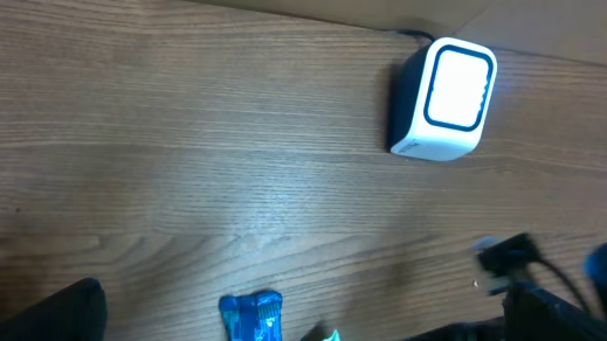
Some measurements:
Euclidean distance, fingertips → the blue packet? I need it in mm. 296 millimeters
